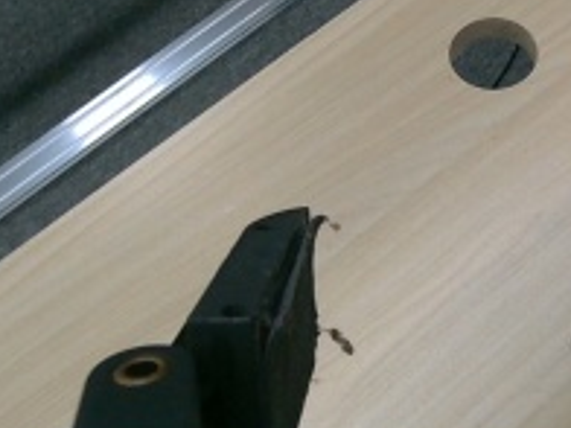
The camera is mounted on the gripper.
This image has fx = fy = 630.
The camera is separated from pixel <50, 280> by 35 cm.
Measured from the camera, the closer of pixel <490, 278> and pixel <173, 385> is pixel <173, 385>.
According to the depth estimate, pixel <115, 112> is 121 cm from the camera.
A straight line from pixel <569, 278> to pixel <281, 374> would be 24 cm long.
